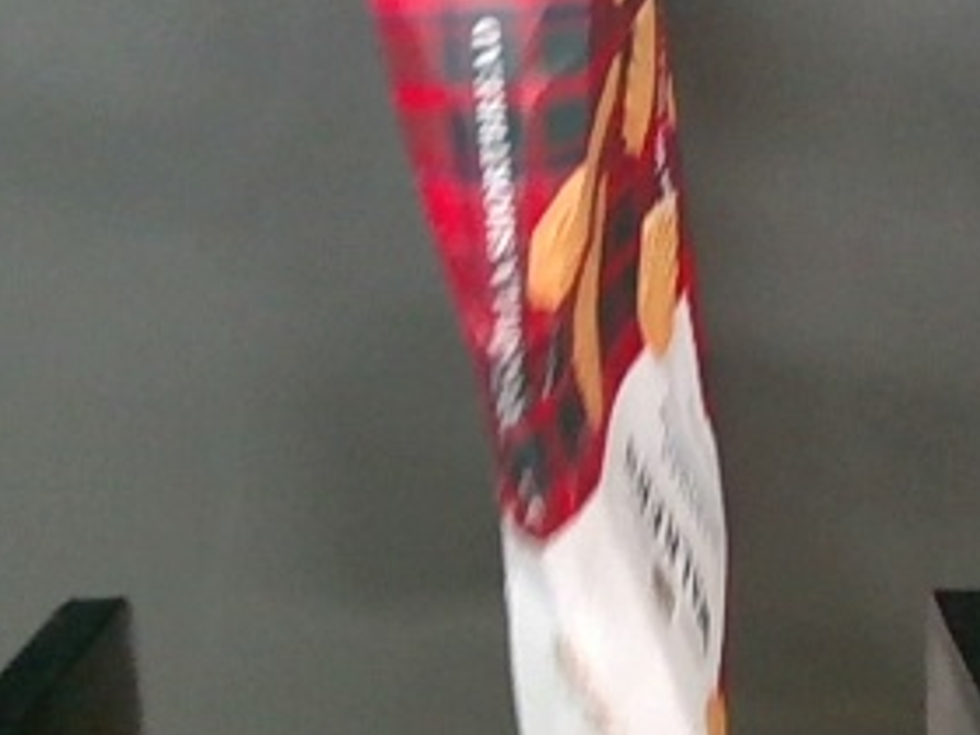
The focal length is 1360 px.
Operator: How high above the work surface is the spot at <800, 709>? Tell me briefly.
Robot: It's 0 mm up.
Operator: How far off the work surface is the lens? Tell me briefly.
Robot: The camera is at 320 mm.
